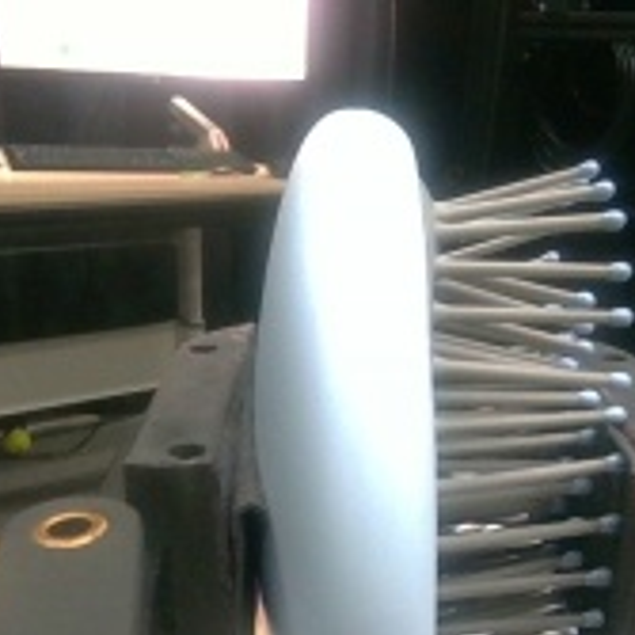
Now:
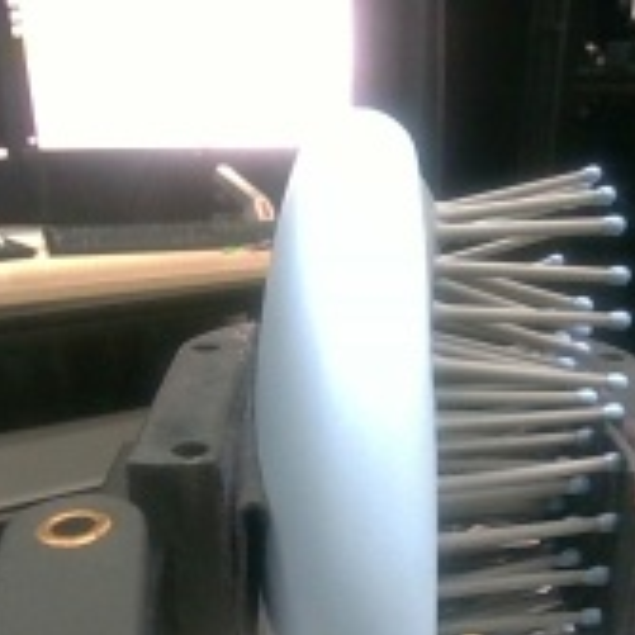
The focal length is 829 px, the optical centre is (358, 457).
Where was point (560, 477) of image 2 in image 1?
moved
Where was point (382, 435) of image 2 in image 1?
moved
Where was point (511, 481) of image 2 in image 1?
moved
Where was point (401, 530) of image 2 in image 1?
moved
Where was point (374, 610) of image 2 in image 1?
moved
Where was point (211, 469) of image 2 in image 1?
on the gripper
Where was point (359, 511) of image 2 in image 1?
moved
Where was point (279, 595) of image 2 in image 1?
on the gripper
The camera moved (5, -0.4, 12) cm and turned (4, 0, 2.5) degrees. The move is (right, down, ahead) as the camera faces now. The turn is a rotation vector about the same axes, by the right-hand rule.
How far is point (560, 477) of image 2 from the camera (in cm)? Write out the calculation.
Match in image 1: it moved, so can't triangulate
Depth by eye ≈ 9.3 cm
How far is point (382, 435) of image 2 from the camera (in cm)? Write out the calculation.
Match in image 1: it moved, so can't triangulate
Depth by eye ≈ 8.0 cm
